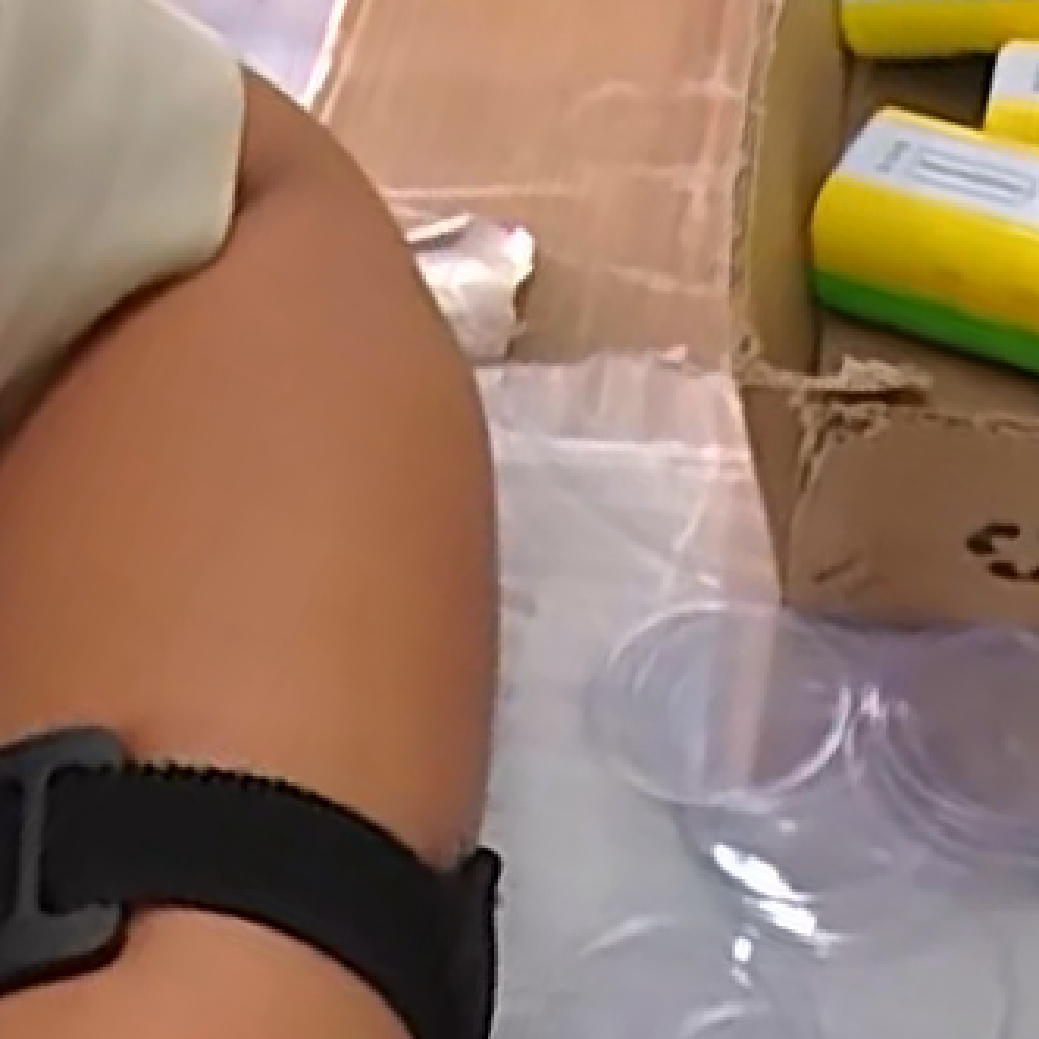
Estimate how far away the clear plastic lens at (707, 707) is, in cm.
35.9
